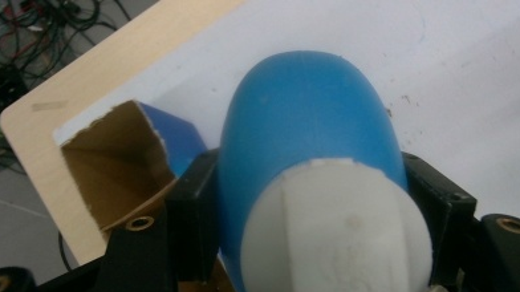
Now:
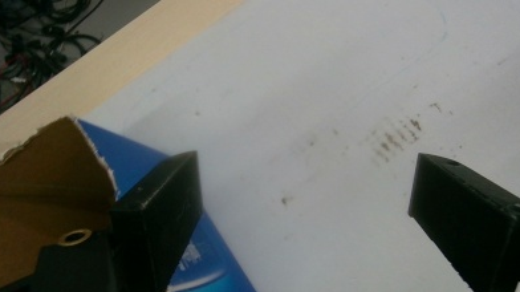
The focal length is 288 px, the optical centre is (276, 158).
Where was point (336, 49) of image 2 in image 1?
[331, 43]
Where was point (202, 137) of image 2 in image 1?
[218, 109]
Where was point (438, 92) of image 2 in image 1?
[410, 86]
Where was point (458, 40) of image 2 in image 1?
[433, 43]
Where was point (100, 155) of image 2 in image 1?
[155, 129]
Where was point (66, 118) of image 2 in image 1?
[131, 102]
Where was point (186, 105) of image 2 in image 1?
[205, 82]
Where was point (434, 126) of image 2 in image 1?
[402, 114]
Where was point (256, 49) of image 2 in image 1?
[265, 38]
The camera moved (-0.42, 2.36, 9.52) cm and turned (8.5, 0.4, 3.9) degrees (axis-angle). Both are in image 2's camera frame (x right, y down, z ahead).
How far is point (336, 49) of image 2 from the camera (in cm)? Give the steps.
Match in image 1: (331, 43)
Lens distortion: small
Without the rotation = (331, 43) rotated by (-8.5, -0.4, -3.9) degrees = (320, 87)
Shift in y = 87 − 49 = 38 px
Pixels from centre = 87 − 158 = -71 px
Depth = (focal length × move down − pixels from centre × move ahead) / shift = (288 × 2.36 − (-71) × 9.52) / 38 = (679.68 − (-675.92)) / 38 = 1355.6 / 38 = 35.7 cm
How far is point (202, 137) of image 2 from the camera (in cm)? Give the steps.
Match in image 1: (218, 109)
Lens distortion: small
Without the rotation = (218, 109) rotated by (-8.5, -0.4, -3.9) degrees = (215, 156)
Shift in y = 156 − 137 = 19 px
Pixels from centre = 156 − 158 = -2 px
Depth = (focal length × move down − pixels from centre × move ahead) / shift = (288 × 2.36 − (-2) × 9.52) / 19 = (679.68 − (-19.04)) / 19 = 698.72 / 19 = 36.8 cm
